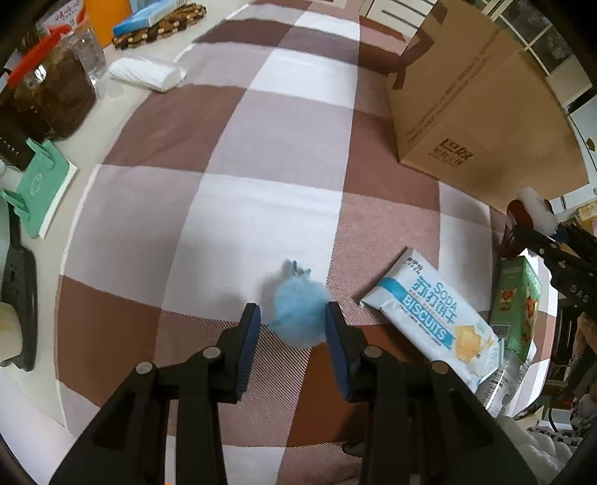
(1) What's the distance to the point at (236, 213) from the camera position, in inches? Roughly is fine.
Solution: 6 in
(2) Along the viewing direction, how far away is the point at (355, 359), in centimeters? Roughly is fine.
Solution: 7 cm
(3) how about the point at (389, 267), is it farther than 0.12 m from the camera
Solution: yep
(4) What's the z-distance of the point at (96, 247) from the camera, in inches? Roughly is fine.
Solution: 5 in
